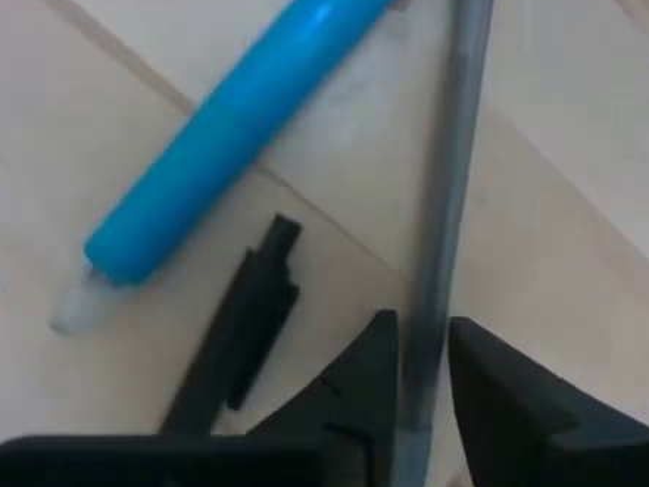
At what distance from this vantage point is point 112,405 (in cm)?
9.1

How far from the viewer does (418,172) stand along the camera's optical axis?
9.1 centimetres

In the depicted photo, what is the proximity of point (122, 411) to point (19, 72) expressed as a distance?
0.196ft

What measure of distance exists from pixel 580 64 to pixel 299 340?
79 millimetres

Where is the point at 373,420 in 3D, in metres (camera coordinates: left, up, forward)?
(-0.007, -0.023, 0.062)

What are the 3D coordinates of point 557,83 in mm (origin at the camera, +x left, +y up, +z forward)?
(-47, 32, 92)

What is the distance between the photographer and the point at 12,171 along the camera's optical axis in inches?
3.30

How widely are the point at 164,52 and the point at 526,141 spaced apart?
0.226ft

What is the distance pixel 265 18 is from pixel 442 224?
4.9 cm

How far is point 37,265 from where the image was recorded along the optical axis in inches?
3.39

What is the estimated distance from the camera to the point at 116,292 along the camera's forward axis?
0.088 m

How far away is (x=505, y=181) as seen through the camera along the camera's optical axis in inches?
3.68

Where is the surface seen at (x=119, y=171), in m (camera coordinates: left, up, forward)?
(0.034, 0.012, 0.086)

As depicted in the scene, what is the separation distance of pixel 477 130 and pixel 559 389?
51 millimetres

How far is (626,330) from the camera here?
10.1cm

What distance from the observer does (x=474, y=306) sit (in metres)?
0.096

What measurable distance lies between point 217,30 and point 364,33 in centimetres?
2.5

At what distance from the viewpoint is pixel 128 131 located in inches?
3.34
